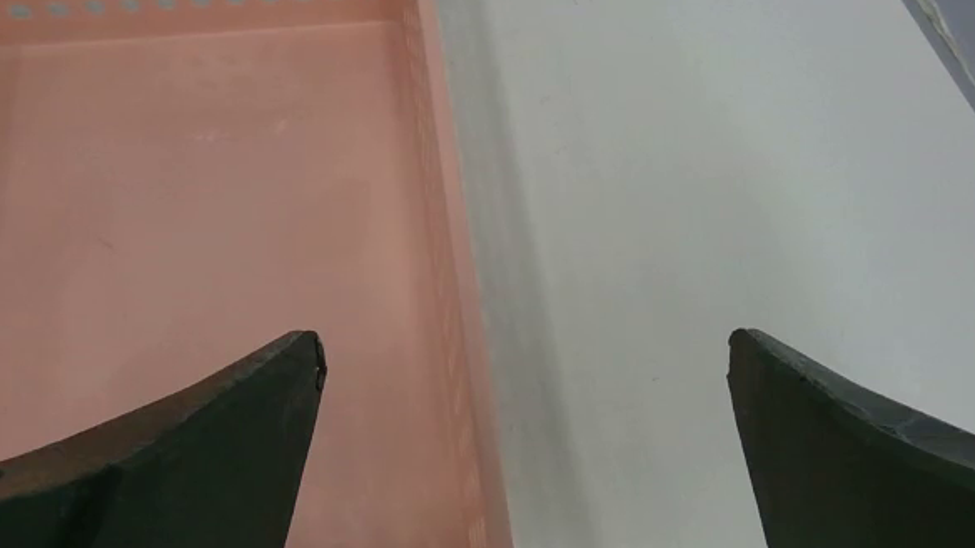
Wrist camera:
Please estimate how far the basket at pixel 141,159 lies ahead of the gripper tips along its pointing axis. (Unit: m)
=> 0.145 m
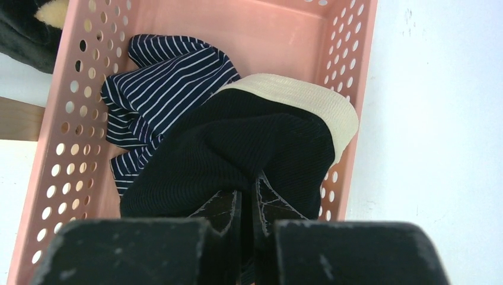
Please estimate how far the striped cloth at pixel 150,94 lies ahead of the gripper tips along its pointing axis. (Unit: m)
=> 0.074 m
